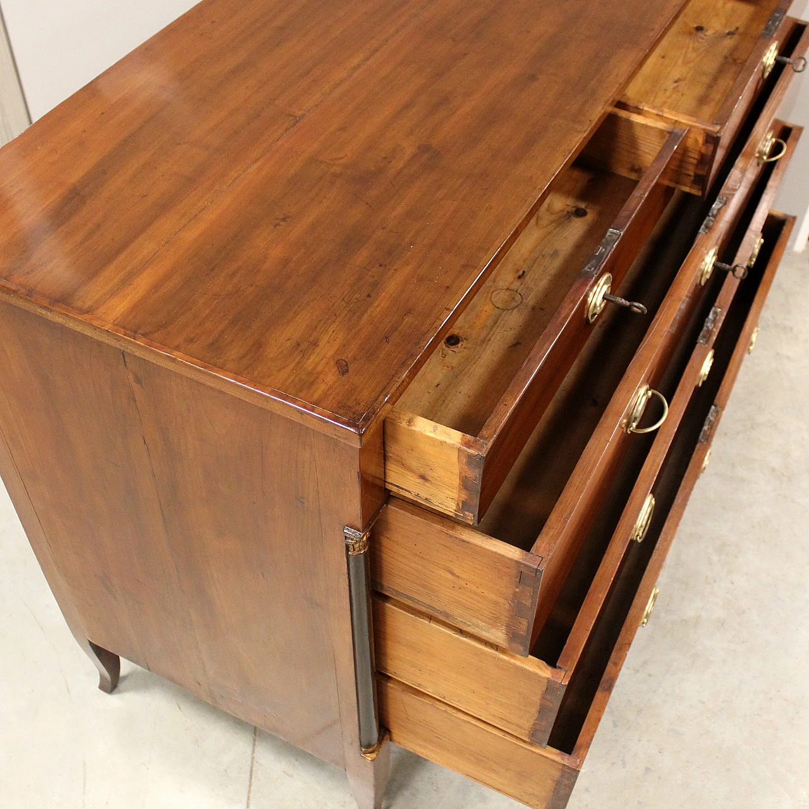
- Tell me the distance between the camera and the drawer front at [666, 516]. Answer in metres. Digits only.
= 2.64
